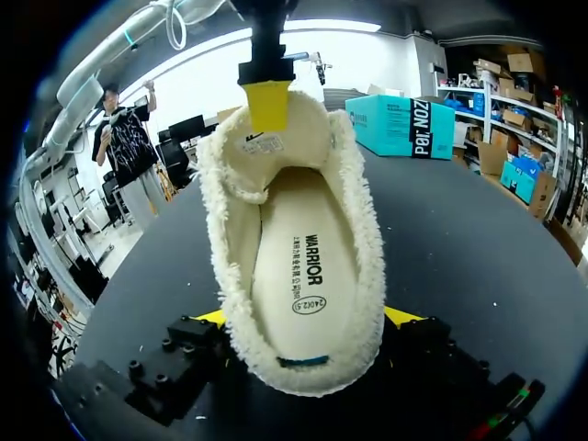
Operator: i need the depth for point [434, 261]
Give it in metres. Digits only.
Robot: 0.132
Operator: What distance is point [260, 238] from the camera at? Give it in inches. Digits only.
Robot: 5.4
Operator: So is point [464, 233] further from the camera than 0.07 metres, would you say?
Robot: yep
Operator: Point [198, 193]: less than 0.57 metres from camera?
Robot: yep
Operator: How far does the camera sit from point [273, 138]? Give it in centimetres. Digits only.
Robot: 11.7
